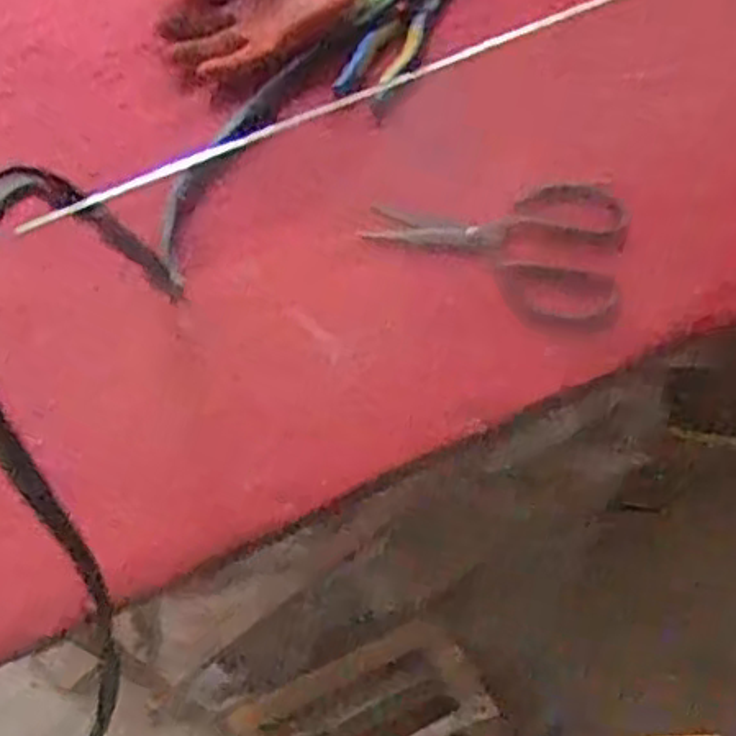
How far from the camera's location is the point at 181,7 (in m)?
0.93

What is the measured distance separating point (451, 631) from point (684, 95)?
32.17 inches

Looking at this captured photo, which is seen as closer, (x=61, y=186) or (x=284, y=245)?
(x=61, y=186)

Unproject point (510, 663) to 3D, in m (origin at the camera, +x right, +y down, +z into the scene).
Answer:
(0.215, 0.448, 1.378)

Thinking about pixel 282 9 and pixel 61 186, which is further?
pixel 282 9

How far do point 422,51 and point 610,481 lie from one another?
0.68 m

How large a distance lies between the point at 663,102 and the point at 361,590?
0.80 m

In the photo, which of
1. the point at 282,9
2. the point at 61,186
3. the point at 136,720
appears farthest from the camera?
the point at 136,720

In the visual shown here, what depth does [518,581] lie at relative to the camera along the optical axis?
1.36 m

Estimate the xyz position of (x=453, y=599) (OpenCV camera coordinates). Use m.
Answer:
(0.127, 0.348, 1.366)

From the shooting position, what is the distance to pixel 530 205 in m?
0.84

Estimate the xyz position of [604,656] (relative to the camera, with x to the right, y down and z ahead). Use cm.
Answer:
(35.7, 44.2, 140.4)

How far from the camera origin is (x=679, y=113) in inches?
35.73

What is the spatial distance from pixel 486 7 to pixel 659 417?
1.947 feet

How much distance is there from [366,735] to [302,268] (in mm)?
756

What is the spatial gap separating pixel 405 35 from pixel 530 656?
0.90 m

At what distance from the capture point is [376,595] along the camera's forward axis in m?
1.38

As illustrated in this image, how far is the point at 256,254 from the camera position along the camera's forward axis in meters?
0.87

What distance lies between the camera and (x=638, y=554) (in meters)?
1.44

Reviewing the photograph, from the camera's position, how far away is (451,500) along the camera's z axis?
130.4cm

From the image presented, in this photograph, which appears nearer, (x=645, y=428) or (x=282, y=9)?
(x=282, y=9)

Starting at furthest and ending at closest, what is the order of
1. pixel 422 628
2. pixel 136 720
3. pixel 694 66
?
pixel 422 628 > pixel 136 720 > pixel 694 66

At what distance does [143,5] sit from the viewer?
3.016ft
